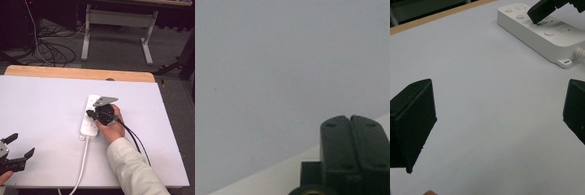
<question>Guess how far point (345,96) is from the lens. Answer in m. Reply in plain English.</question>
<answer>Looking through the camera, point (345,96) is about 0.178m away.</answer>
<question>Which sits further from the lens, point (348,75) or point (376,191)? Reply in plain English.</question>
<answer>In terms of distance to the camera, between point (376,191) and point (348,75) the larger belongs to point (348,75).</answer>
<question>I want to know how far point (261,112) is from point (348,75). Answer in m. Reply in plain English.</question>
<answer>A straight line from point (261,112) to point (348,75) would be 0.054m long.</answer>
